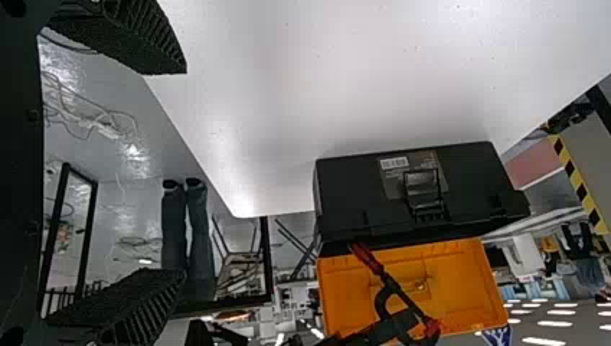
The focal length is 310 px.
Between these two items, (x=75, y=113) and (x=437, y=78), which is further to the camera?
(x=75, y=113)

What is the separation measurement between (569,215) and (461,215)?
6797mm

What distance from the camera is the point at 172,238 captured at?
2.131 metres

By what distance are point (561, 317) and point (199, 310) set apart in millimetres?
7732

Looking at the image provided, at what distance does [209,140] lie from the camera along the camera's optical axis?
449mm

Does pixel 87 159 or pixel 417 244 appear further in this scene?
pixel 87 159

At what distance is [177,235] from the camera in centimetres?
215.2

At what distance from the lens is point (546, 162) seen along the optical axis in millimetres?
2973

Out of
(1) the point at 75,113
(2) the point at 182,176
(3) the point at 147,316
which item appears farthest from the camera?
(2) the point at 182,176

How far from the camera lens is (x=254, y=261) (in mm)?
3170

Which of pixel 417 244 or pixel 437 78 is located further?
pixel 417 244

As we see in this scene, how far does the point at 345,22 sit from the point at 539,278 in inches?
367.27

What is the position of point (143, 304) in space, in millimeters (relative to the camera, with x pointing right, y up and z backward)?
(-83, -68, -158)

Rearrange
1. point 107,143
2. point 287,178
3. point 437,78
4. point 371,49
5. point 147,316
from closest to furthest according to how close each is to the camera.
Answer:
1. point 147,316
2. point 371,49
3. point 437,78
4. point 287,178
5. point 107,143

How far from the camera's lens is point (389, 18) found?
29.4 centimetres

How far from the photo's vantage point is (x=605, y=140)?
199.9 centimetres

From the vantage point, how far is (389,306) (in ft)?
2.084

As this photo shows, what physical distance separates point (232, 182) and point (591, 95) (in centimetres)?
158.0

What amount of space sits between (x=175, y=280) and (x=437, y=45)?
0.333 metres

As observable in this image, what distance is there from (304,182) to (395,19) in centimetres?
39.1

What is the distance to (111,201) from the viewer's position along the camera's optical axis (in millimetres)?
2410

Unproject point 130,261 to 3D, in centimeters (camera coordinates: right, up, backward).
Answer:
(-239.2, -123.2, -423.7)

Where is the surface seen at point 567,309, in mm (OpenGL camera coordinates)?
(5440, -2871, -6453)
